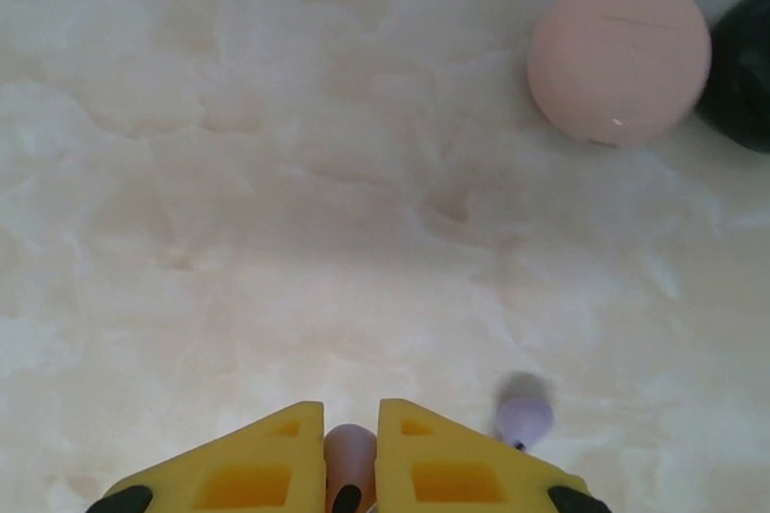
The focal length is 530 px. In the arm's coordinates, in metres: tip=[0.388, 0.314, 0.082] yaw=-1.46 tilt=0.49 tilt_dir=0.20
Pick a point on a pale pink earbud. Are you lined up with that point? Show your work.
Pale pink earbud: pixel (346, 475)
Going straight down, the gripper lands at: (361, 351)
Error right in the picture ≈ 0.000 m
Error up in the picture ≈ -0.003 m
Picture right, in the arm's axes = (cos(yaw), sin(yaw)) = (cos(-1.46), sin(-1.46)) = (0.111, -0.994)
Picture up, in the arm's axes = (-sin(yaw), cos(yaw)) = (0.994, 0.111)
Move = error right · picture right + error up · picture up = 0.000 · (0.111, -0.994) + (-0.003) · (0.994, 0.111) = (-0.003, 0.000) m
Target = tip + move = (0.388, 0.314) + (-0.003, 0.000) = (0.385, 0.314) m
Distance to move = √((-0.003)² + 0.000²) = 0.003 m
Lined up (within 0.02 m)? 0.003 < 0.02, so yes
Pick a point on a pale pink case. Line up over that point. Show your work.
Pale pink case: pixel (618, 55)
Going straight down, the gripper lands at: (361, 351)
Error right in the picture ≈ 0.072 m
Error up in the picture ≈ 0.085 m
Picture right, in the arm's axes = (cos(yaw), sin(yaw)) = (cos(-1.46), sin(-1.46)) = (0.111, -0.994)
Picture up, in the arm's axes = (-sin(yaw), cos(yaw)) = (0.994, 0.111)
Move = error right · picture right + error up · picture up = 0.072 · (0.111, -0.994) + 0.085 · (0.994, 0.111) = (0.092, -0.062) m
Target = tip + move = (0.388, 0.314) + (0.092, -0.062) = (0.480, 0.252) m
Distance to move = √(0.092² + (-0.062)²) = 0.111 m
Lined up before moving (within 0.02 m)? 0.111 ≥ 0.02, so no
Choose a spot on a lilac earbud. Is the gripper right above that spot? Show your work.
Lilac earbud: pixel (522, 415)
Going straight down, the gripper lands at: (361, 351)
Error right in the picture ≈ 0.047 m
Error up in the picture ≈ -0.017 m
Picture right, in the arm's axes = (cos(yaw), sin(yaw)) = (cos(-1.46), sin(-1.46)) = (0.111, -0.994)
Picture up, in the arm's axes = (-sin(yaw), cos(yaw)) = (0.994, 0.111)
Move = error right · picture right + error up · picture up = 0.047 · (0.111, -0.994) + (-0.017) · (0.994, 0.111) = (-0.012, -0.049) m
Target = tip + move = (0.388, 0.314) + (-0.012, -0.049) = (0.376, 0.265) m
Distance to move = √((-0.012)² + (-0.049)²) = 0.050 m
Lined up (within 0.02 m)? 0.050 ≥ 0.02, so no
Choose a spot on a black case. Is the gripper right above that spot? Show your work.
Black case: pixel (749, 67)
Going straight down, the gripper lands at: (361, 351)
Error right in the picture ≈ 0.108 m
Error up in the picture ≈ 0.082 m
Picture right, in the arm's axes = (cos(yaw), sin(yaw)) = (cos(-1.46), sin(-1.46)) = (0.111, -0.994)
Picture up, in the arm's axes = (-sin(yaw), cos(yaw)) = (0.994, 0.111)
Move = error right · picture right + error up · picture up = 0.108 · (0.111, -0.994) + 0.082 · (0.994, 0.111) = (0.093, -0.098) m
Target = tip + move = (0.388, 0.314) + (0.093, -0.098) = (0.481, 0.216) m
Distance to move = √(0.093² + (-0.098)²) = 0.135 m
Lined up (within 0.02 m)? 0.135 ≥ 0.02, so no
